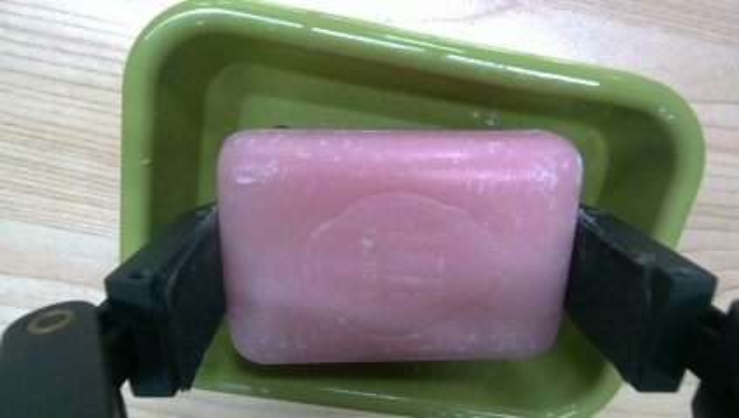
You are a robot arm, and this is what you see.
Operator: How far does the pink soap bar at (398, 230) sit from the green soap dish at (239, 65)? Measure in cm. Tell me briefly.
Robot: ~5.9 centimetres
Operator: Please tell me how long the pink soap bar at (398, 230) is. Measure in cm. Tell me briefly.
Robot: around 6.9 centimetres
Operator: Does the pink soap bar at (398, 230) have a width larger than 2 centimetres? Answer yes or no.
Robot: yes
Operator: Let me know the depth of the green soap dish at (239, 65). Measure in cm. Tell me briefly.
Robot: Depth: 9.3 centimetres.
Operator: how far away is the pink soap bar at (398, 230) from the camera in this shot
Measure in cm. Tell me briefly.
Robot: 7.0 centimetres.
